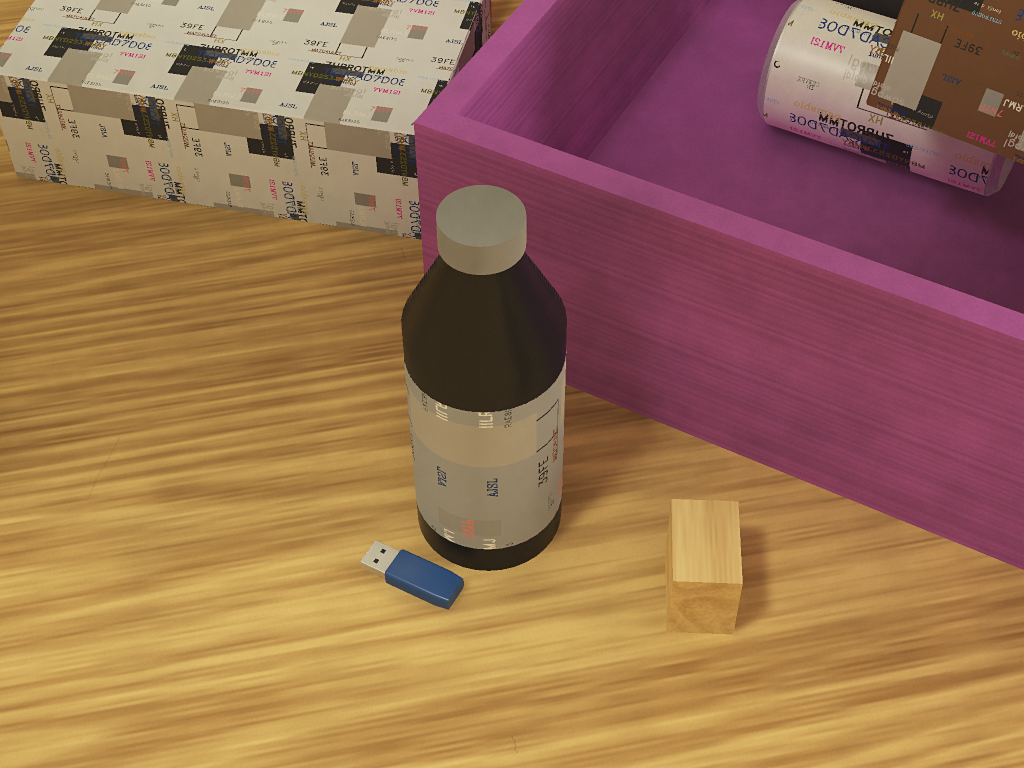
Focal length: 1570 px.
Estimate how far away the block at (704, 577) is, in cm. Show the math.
True span ~ 5.1 cm
Opposite edges: (704, 500), (704, 632)
Apparent span = 632 - 500 = 132 px
Depth = focal length * true span / apparent span = 1570 * 5.1 / 132 = 60.7 cm
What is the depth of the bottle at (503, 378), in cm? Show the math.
True span ~ 5.7 cm
Opposite edges: (406, 378), (564, 378)
Apparent span = 564 - 406 = 158 px
Depth = focal length * true span / apparent span = 1570 * 5.7 / 158 = 56.6 cm
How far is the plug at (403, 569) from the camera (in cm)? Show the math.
True span ~ 4.2 cm
Opposite edges: (366, 552), (457, 595)
Apparent span = sqrt((457 - 366)**2 + (595 - 552)**2) = 101 px
Depth = focal length * true span / apparent span = 1570 * 4.2 / 101 = 65.3 cm
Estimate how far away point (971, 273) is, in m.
0.731
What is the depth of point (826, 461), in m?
0.641
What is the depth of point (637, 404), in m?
0.676
